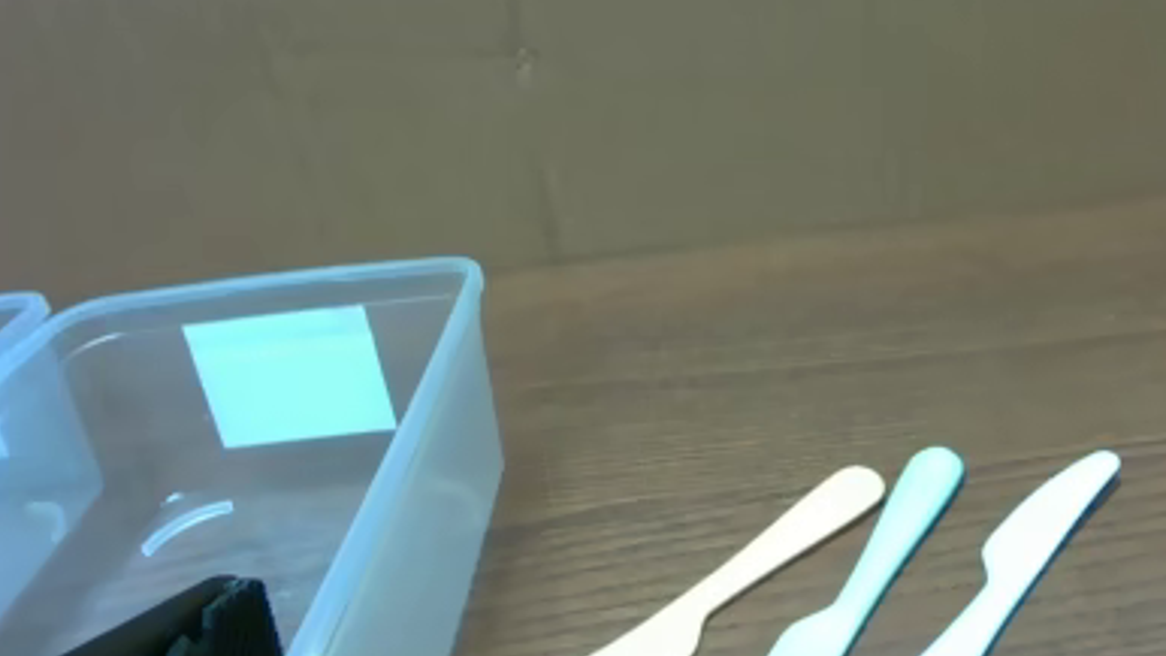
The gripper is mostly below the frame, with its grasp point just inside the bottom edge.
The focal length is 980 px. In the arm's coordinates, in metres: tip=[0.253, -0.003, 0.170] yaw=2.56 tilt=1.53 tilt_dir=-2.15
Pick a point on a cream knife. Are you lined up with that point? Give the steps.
Cream knife: pixel (690, 609)
Where the gripper would land if lowered straight down: below the picture
Gap right in the picture ≈ -0.037 m
Gap up in the picture ≈ 0.189 m
Picture right, in the arm's axes = (cos(yaw), sin(yaw)) = (cos(2.56), sin(2.56)) = (-0.836, 0.549)
Picture up, in the arm's axes = (-sin(yaw), cos(yaw)) = (-0.549, -0.836)
Move = gap right · picture right + gap up · picture up = -0.037 · (-0.836, 0.549) + 0.189 · (-0.549, -0.836) = (-0.073, -0.178) m
New position = tip + move = (0.253, -0.003) + (-0.073, -0.178) = (0.180, -0.181) m
Distance to move = √((-0.073)² + (-0.178)²) = 0.192 m
Lined up (within 0.02 m)? 0.192 ≥ 0.02, so no
